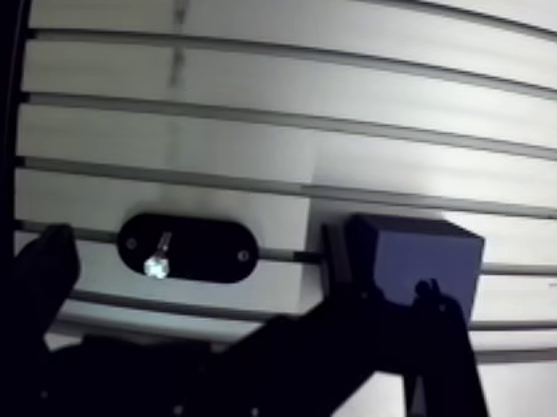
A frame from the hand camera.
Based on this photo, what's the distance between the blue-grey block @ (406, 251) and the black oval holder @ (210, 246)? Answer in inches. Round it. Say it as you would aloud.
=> five inches
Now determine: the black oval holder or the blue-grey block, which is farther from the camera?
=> the black oval holder
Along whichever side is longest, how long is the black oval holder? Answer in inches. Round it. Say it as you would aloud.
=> four inches
